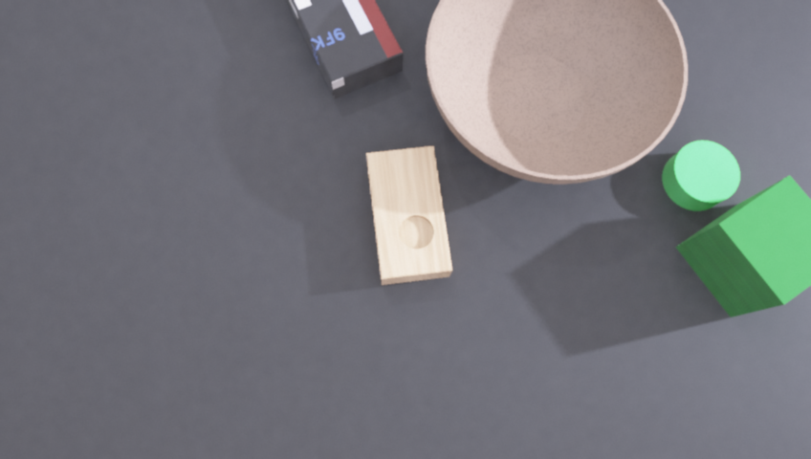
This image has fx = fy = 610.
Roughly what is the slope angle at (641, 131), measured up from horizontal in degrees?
54

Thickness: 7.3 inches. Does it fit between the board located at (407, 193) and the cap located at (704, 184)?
No.

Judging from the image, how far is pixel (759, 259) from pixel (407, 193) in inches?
6.6

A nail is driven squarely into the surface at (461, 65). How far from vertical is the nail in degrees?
39

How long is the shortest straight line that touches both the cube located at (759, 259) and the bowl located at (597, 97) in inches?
1.8

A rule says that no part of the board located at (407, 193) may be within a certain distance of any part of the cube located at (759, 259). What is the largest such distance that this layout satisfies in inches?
4.8

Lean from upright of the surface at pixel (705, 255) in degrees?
0

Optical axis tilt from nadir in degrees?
16

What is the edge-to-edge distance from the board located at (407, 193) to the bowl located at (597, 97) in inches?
0.6

